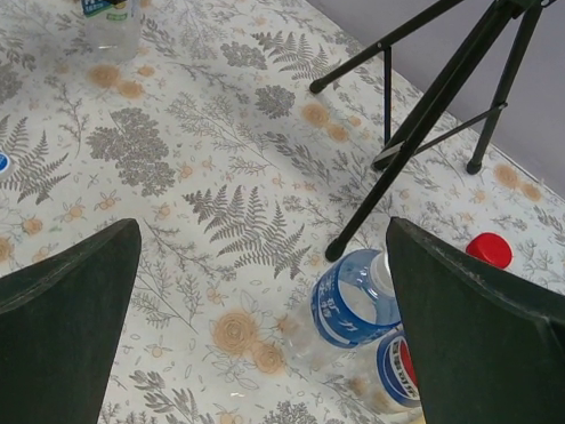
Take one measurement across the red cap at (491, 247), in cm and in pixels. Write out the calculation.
Real size ~ 3.4 cm
Opposite edges: (472, 239), (512, 257)
Apparent size = sqrt((512 - 472)**2 + (257 - 239)**2) = 44 px
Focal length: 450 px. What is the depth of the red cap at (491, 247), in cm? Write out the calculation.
Depth = focal length * real size / apparent size = 450 * 3.4 / 44 = 34.8 cm
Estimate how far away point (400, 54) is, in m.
0.71
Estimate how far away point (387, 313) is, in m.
0.31
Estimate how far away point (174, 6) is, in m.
0.69
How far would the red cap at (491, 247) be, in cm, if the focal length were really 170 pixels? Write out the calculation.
Depth = focal length * real size / apparent size = 170 * 3.4 / 44 = 13.1 cm
